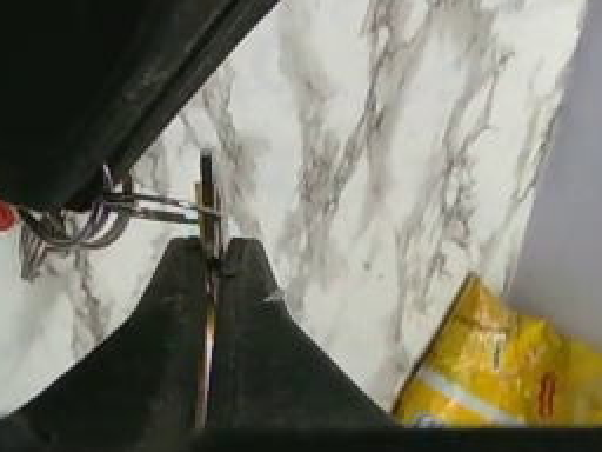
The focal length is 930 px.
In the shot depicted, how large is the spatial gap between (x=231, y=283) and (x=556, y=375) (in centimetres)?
64.2

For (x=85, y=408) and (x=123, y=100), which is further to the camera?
(x=123, y=100)

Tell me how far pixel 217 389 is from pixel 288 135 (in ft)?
1.370

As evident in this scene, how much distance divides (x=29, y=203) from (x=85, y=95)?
23mm

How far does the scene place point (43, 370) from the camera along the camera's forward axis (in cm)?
45.7

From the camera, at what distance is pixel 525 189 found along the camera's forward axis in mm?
701

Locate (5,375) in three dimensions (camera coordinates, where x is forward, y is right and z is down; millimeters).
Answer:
(441, -141, 71)

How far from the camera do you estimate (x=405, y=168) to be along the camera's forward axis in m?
0.586

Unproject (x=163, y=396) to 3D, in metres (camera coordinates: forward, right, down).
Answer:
(0.085, -0.012, 0.015)

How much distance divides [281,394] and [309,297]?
493 millimetres

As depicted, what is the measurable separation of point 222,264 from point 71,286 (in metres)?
0.333

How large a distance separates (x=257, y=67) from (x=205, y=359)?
377mm

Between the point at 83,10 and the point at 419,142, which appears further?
the point at 419,142

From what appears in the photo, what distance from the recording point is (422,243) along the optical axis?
0.637m

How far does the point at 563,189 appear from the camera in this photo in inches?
27.82

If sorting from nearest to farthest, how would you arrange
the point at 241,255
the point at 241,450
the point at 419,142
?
the point at 241,450, the point at 241,255, the point at 419,142

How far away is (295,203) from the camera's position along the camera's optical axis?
0.528 meters

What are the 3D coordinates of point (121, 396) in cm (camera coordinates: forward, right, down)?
(8.4, -1.6, 1.5)

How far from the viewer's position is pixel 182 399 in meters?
0.085

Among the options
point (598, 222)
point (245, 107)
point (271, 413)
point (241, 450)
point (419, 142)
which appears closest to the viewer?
point (241, 450)

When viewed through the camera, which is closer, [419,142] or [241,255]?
[241,255]

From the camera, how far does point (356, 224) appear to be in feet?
1.891

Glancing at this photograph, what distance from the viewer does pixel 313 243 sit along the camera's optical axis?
1.828 feet
